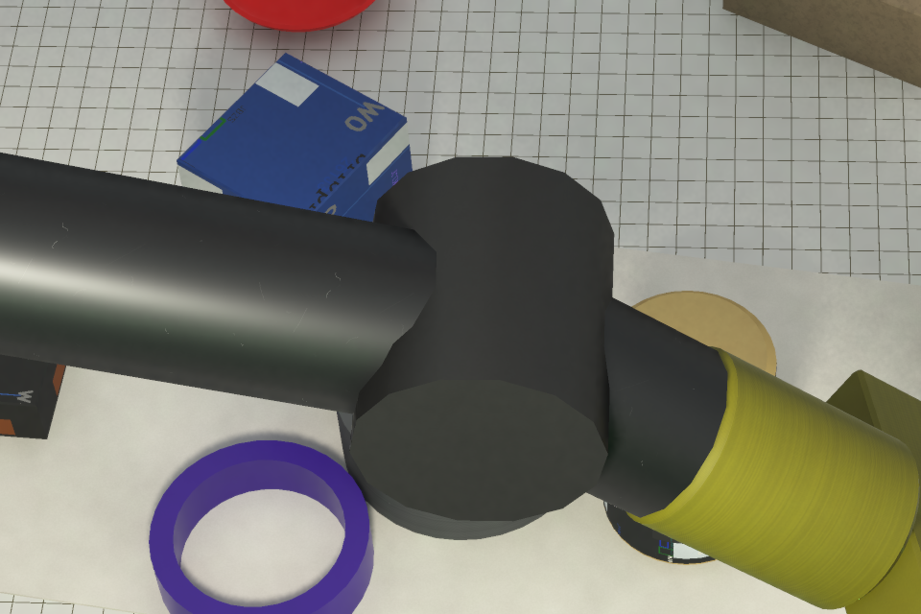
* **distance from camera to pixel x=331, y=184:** 118.1 centimeters
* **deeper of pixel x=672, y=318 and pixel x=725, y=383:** Pixel x=672, y=318
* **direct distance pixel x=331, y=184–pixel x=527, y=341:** 40.7 centimeters
